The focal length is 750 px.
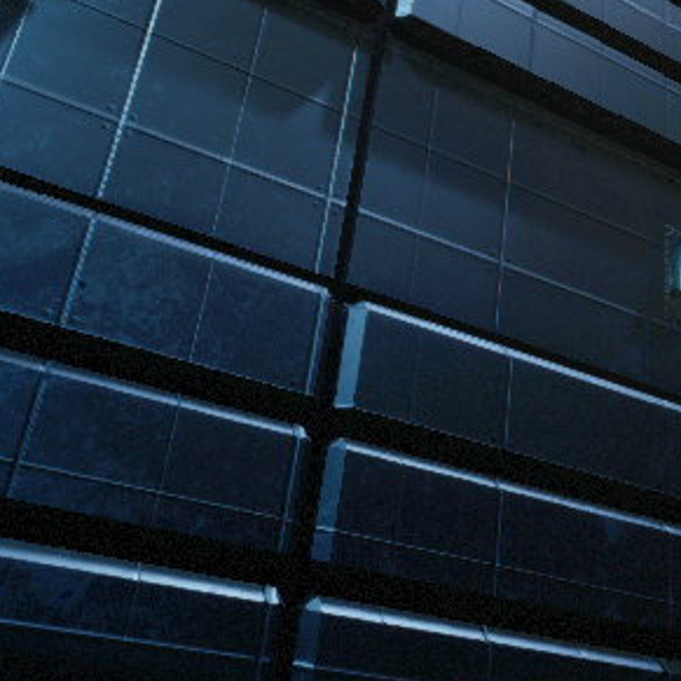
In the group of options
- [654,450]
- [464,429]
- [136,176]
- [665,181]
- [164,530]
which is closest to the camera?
[164,530]

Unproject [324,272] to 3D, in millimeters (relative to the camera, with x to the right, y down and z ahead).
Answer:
(-122, -474, 5151)

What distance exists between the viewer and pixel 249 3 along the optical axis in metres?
5.41

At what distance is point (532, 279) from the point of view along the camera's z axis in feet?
19.6

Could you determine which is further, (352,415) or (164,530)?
(352,415)

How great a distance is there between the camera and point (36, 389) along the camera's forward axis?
3.95 m

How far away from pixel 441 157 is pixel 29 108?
3029 mm

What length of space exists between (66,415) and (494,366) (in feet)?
9.51

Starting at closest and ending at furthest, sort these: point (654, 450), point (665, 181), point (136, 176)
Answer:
point (136, 176)
point (654, 450)
point (665, 181)

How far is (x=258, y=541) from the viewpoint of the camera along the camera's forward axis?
4.29 meters

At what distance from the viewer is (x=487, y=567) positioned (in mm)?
4915

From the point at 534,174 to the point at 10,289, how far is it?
4237 mm

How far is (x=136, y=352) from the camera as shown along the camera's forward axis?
4250 millimetres

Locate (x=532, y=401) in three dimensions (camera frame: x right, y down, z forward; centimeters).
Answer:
(135, 42, 540)

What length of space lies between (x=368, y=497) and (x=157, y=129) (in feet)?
8.96

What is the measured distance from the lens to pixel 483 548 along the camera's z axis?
4933mm

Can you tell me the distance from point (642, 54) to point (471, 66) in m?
2.01

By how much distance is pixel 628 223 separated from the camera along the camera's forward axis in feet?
21.7

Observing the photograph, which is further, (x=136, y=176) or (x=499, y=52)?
(x=499, y=52)

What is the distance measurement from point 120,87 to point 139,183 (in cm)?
68

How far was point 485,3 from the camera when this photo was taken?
6.20 meters

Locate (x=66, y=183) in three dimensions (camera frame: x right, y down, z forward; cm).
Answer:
(-169, -97, 449)

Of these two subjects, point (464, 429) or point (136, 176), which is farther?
point (464, 429)
